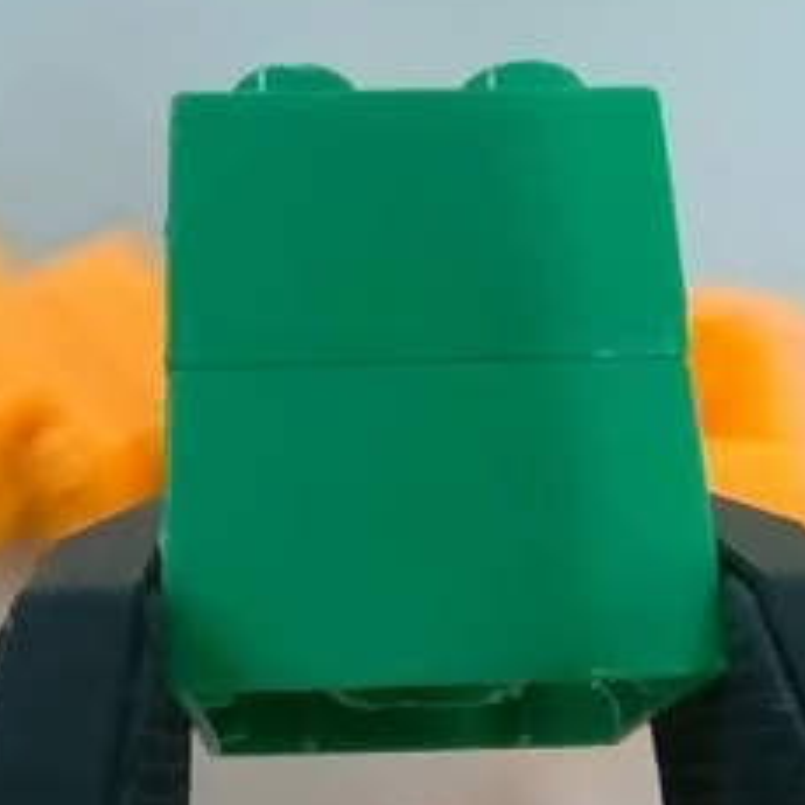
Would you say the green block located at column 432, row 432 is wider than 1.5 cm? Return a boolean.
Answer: true
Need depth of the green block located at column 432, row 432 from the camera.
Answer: 0.083 m
